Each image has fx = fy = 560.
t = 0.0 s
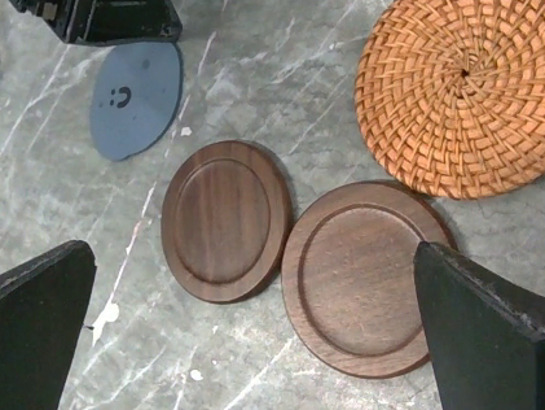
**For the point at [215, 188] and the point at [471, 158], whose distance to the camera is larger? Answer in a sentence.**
The point at [215, 188] sits farther back.

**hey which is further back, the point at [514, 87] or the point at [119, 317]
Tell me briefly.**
The point at [119, 317].

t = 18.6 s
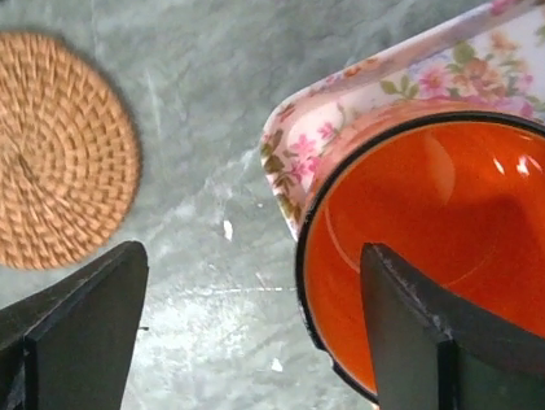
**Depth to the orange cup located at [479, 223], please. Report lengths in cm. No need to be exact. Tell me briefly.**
Looks like 21cm.

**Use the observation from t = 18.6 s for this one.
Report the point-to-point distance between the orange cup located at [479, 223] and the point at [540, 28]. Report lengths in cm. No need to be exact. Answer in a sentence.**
My estimate is 8cm.

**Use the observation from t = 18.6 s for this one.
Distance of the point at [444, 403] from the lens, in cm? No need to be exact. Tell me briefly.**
About 8cm.

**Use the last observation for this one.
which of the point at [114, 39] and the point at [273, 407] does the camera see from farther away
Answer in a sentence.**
That's the point at [273, 407].

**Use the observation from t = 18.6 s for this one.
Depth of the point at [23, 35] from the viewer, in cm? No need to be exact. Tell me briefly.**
Approximately 22cm.

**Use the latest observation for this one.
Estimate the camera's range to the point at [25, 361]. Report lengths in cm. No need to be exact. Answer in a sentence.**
That's 8cm.

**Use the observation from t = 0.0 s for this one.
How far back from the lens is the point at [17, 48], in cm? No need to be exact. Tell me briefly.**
Somewhere near 46cm.

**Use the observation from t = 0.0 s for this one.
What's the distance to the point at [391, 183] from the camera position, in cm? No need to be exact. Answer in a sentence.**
It's 26cm away.

